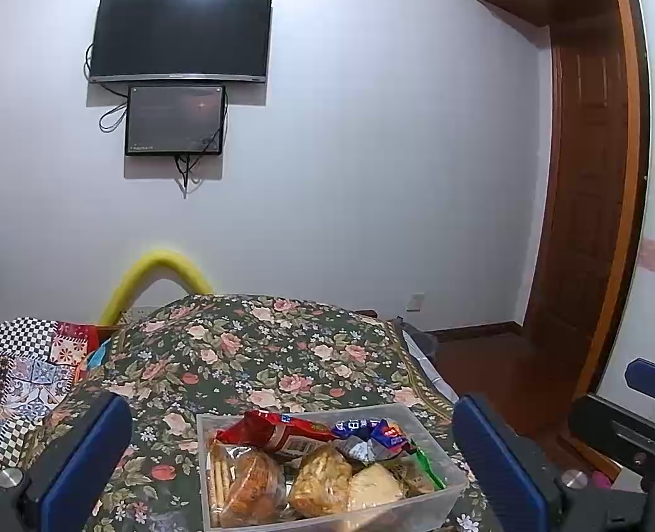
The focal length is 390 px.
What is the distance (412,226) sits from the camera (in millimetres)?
1924

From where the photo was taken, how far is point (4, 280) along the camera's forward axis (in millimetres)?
1292

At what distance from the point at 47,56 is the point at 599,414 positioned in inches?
73.63

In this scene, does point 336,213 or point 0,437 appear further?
point 336,213

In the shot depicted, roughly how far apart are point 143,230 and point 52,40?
0.971 meters

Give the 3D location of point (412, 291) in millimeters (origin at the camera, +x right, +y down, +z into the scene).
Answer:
(450, 135, 2036)

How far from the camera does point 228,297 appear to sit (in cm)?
89.7

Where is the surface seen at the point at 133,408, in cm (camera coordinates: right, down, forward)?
(-29.5, 21.8, 51.3)

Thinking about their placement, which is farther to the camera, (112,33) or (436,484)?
(112,33)

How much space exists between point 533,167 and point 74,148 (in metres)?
2.445

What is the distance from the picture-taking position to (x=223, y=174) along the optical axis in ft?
5.078

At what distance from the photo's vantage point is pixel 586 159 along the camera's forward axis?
5.802ft

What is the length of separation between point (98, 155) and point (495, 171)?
6.539 ft

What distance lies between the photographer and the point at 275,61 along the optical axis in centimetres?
148.4

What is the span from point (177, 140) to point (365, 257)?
101.7cm

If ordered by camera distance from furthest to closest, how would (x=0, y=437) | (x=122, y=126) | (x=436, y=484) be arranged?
(x=122, y=126)
(x=0, y=437)
(x=436, y=484)

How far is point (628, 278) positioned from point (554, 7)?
1.562 meters

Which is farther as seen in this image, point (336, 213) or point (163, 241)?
point (336, 213)

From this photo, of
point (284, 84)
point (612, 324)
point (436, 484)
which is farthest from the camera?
point (284, 84)

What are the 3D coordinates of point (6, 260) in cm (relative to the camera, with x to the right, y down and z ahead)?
(-139.6, -4.4, 127.6)

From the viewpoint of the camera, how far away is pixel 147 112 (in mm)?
1306

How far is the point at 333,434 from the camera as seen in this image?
13.66 inches

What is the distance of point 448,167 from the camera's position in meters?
1.904
